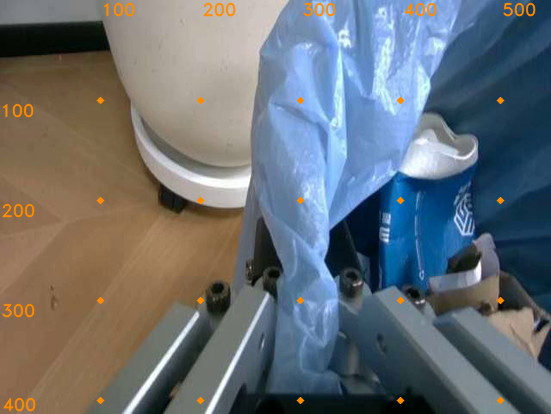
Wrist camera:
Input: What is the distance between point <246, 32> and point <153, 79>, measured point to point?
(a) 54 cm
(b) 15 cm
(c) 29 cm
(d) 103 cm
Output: b
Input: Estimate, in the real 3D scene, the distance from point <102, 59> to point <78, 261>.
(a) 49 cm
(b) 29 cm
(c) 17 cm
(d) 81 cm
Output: a
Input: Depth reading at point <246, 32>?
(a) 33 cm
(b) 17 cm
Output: a
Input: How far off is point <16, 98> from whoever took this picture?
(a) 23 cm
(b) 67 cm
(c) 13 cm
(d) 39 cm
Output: b
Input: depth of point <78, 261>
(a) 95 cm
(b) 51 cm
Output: b
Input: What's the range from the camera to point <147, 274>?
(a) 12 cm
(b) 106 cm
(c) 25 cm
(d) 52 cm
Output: d
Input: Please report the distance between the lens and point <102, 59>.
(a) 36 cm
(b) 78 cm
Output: b
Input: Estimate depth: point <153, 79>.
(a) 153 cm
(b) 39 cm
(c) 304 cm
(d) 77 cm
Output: b
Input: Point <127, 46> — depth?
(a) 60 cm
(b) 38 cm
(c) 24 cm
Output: b
